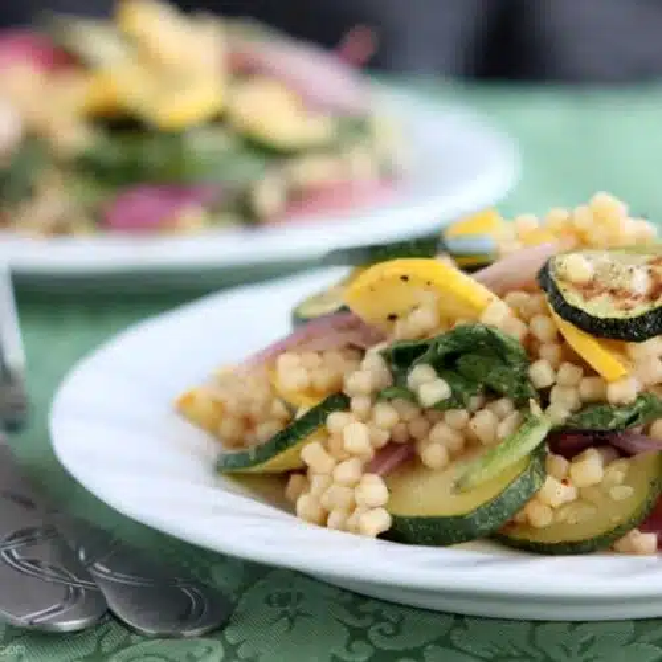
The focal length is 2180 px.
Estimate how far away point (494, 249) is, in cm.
63.7
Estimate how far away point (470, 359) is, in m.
0.587
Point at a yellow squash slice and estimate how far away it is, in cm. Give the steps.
Pixel: (412, 291)
Endpoints: (344, 293), (494, 294)
Size in the image = √((494 - 344)² + (294 - 293)²) = 150 px
Real size ≈ 4.1 cm
Distance from the camera = focal length · real size / size in the image = 2180 · 4.1 / 150 = 59.6 cm
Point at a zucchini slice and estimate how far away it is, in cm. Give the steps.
Pixel: (457, 510)
Endpoints: (391, 515), (543, 481)
Size in the image = √((543 - 391)² + (515 - 481)²) = 156 px
Real size ≈ 4.1 cm
Distance from the camera = focal length · real size / size in the image = 2180 · 4.1 / 156 = 57.3 cm
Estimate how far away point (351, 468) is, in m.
0.585
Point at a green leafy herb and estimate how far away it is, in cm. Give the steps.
Pixel: (466, 363)
Endpoints: (381, 352), (527, 371)
Size in the image = √((527 - 381)² + (371 - 352)²) = 147 px
Real size ≈ 3.9 cm
Distance from the camera = focal length · real size / size in the image = 2180 · 3.9 / 147 = 57.8 cm
